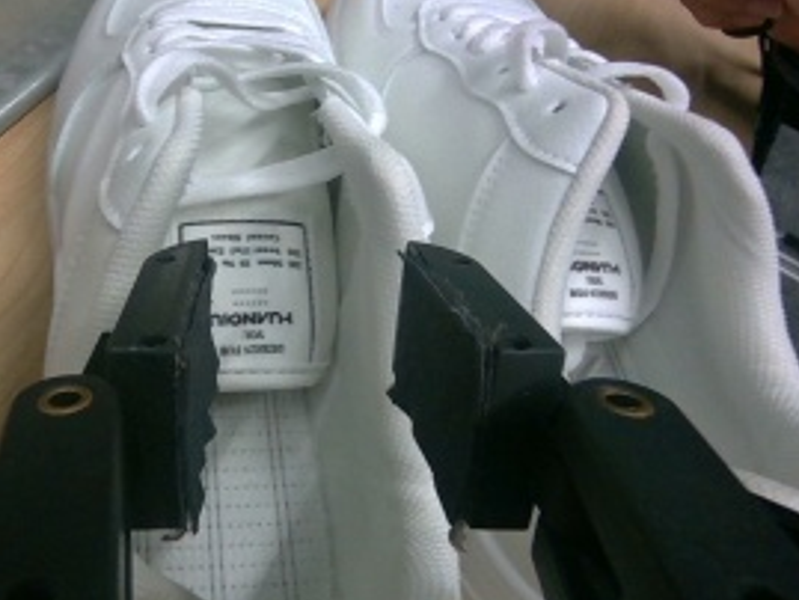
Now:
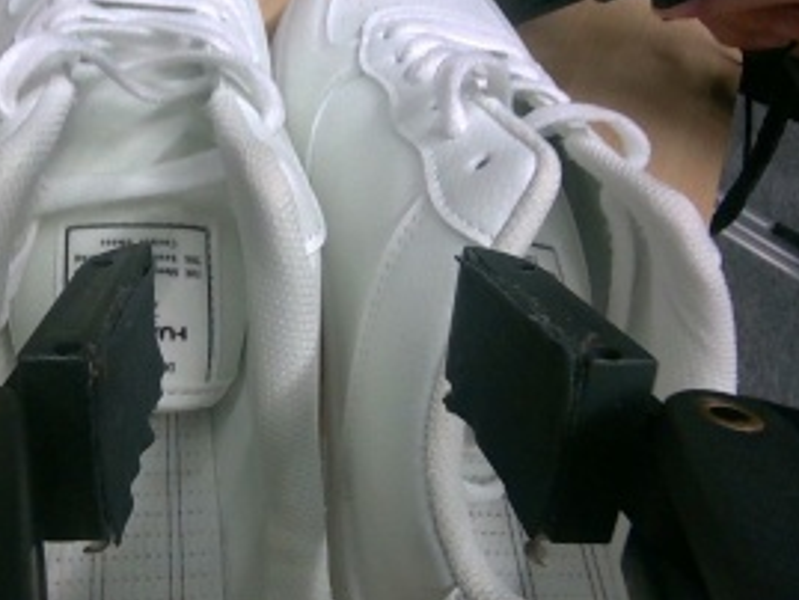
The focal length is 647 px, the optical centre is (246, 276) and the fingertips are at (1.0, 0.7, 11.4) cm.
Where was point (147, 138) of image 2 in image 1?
[246, 143]
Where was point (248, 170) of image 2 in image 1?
[373, 165]
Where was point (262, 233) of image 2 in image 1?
[386, 219]
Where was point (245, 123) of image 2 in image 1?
[359, 125]
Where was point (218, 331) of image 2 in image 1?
[318, 316]
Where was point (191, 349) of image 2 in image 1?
[296, 332]
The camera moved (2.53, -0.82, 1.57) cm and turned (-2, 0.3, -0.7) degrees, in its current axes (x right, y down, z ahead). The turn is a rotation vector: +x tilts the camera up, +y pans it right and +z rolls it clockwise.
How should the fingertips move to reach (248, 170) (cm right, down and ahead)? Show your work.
In image 1: (373, 165)
Lens distortion: small
Corrected for the turn = (373, 165) rotated by (2, -0.3, 0.7) degrees = (372, 143)
Shift in x = 372 - 248 = 124 px
Pixels from centre = 372 - 246 = 126 px
Depth = (focal length * move right - pixels from centre * move ahead) / shift = (647 * 2.53 - 126 * 1.57) / 124 = (1636.91 - 197.82) / 124 = 1439.09 / 124 = 11.6 cm
Right of the camera = (x - centre x) * depth / focal length = (248 - 246) * 11.6 / 647 = 0.0 cm
Down from the camera = (y - centre y) * depth / focal length = (170 - 276) * 11.6 / 647 = -1.9 cm
From the fingertips = (right, down, depth) - fingertips = (0.0, -1.9, 11.6) - (1.0, 0.7, 11.4) = (-1.0, -2.6, 0.2) cm
Is that point where the fingertips would close? no
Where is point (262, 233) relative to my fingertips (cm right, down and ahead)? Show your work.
In image 1: (386, 219)
Lens distortion: small
Corrected for the turn = (386, 219) rotated by (2, -0.3, 0.7) degrees = (384, 198)
Shift in x = 384 - 262 = 122 px
Pixels from centre = 384 - 246 = 138 px
Depth = (focal length * move right - pixels from centre * move ahead) / shift = (647 * 2.53 - 138 * 1.57) / 122 = (1636.91 - 216.66) / 122 = 1420.25 / 122 = 11.6 cm
Right of the camera = (x - centre x) * depth / focal length = (262 - 246) * 11.6 / 647 = 0.3 cm
Down from the camera = (y - centre y) * depth / focal length = (233 - 276) * 11.6 / 647 = -0.8 cm
From the fingertips = (right, down, depth) - fingertips = (0.3, -0.8, 11.6) - (1.0, 0.7, 11.4) = (-0.7, -1.5, 0.2) cm
Is that point where the fingertips would close? maybe
